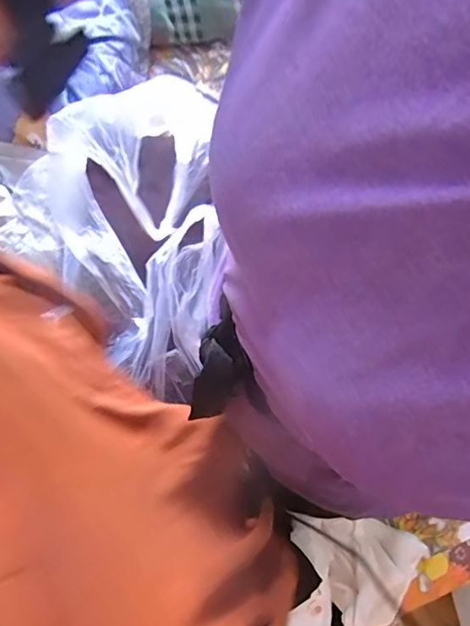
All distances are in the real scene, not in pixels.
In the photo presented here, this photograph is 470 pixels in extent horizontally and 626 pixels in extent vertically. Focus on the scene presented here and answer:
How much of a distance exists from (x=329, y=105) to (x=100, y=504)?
300 mm

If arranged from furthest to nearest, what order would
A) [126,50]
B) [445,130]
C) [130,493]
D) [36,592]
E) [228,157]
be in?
[126,50] > [130,493] > [228,157] > [36,592] > [445,130]

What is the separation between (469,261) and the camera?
178 millimetres

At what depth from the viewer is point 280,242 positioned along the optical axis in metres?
0.25

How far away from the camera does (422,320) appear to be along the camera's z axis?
194 millimetres

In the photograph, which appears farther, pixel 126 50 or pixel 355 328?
pixel 126 50

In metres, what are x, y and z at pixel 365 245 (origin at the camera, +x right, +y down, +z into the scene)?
(0.052, -0.023, 0.212)

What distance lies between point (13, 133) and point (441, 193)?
0.80 metres

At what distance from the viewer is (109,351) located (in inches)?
24.97

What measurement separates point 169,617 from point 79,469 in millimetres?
133

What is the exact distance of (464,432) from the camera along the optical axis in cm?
18.8

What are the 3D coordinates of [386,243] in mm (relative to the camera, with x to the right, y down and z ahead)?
(58, -23, 203)

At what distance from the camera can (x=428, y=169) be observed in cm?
18.5

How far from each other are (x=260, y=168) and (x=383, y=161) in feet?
0.23

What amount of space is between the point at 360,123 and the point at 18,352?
31.8 centimetres

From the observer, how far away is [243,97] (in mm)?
268

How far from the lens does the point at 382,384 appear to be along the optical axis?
0.21 m

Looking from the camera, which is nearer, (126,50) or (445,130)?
(445,130)

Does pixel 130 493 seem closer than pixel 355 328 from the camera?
No

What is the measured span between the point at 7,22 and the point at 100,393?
28.5cm

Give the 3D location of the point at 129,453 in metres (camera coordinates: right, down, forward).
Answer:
(-0.103, 0.139, 0.438)

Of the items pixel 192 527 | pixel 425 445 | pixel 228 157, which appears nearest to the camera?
pixel 425 445

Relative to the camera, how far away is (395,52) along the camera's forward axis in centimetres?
19.6
